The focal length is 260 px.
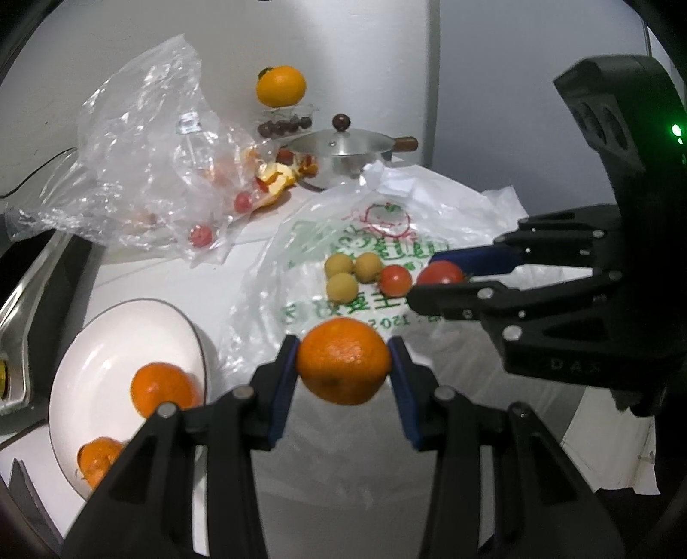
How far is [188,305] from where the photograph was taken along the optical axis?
22.0 cm

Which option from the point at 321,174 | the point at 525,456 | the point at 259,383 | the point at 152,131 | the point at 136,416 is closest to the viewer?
the point at 525,456

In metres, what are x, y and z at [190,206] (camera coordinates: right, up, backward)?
(-0.171, 0.082, -0.256)

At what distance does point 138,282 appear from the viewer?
0.244 metres

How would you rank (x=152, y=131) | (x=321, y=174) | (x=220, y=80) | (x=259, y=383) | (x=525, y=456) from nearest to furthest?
(x=525, y=456) → (x=259, y=383) → (x=152, y=131) → (x=321, y=174) → (x=220, y=80)

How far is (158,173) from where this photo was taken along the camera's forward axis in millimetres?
223

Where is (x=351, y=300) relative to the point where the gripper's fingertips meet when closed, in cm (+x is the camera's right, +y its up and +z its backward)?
(0.9, 1.7, -8.4)

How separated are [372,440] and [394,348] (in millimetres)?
71

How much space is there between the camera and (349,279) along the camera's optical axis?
21.2cm

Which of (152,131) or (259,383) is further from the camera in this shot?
(152,131)

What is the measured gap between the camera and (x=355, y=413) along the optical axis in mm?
149

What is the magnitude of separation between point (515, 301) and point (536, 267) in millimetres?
193

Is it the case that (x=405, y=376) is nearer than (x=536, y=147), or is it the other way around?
(x=405, y=376)

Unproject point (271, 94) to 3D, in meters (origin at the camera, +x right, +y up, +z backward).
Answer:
(-0.129, 0.337, -0.385)

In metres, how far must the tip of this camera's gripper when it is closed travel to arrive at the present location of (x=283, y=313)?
0.090

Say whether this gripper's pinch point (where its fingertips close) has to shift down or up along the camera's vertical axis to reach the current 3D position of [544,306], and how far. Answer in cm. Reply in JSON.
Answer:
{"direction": "up", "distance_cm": 2.4}

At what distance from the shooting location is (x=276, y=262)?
226 mm

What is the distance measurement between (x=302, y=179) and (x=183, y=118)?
0.706 feet

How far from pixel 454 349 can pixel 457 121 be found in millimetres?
540

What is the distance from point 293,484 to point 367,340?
3.95 inches

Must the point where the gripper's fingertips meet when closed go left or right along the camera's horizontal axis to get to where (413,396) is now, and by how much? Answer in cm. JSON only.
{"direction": "right", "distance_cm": 2.4}

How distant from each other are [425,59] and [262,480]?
1.018 m

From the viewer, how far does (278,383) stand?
86mm

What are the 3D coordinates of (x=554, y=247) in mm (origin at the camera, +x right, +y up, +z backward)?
(122, 17, -113)

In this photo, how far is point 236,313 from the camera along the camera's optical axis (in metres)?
0.196

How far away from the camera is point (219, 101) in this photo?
42.3cm

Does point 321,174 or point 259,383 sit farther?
point 321,174
